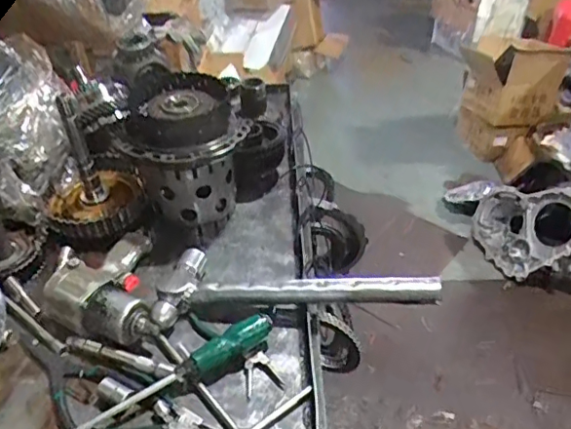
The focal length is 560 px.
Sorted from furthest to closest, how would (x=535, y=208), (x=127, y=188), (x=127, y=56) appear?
(x=535, y=208) > (x=127, y=56) > (x=127, y=188)

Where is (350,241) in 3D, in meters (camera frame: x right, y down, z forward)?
(0.133, 0.055, 1.147)

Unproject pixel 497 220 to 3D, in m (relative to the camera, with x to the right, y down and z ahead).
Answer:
(0.757, 0.023, 1.991)

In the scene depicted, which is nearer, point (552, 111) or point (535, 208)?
point (535, 208)

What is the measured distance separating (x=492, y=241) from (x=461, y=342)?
1.450 feet

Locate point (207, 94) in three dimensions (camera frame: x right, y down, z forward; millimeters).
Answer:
(-128, -196, 907)

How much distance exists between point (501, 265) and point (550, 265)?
159 mm

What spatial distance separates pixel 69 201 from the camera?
957 mm

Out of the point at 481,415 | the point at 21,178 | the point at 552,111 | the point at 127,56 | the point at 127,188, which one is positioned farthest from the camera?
the point at 552,111

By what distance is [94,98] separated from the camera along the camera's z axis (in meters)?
1.028

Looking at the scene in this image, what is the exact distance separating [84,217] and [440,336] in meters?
1.215

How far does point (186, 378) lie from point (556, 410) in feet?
4.377

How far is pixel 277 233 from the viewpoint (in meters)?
0.909

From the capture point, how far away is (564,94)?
2.154 m

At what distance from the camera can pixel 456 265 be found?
6.537ft

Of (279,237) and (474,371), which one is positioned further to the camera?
(474,371)

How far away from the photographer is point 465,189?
2.243 m

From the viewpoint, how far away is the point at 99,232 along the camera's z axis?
0.876 m

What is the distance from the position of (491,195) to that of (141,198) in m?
1.505

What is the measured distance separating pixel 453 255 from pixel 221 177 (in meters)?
1.394

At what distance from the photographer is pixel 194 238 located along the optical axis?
91.1 cm

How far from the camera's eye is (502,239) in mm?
1949

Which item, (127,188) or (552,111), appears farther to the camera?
(552,111)
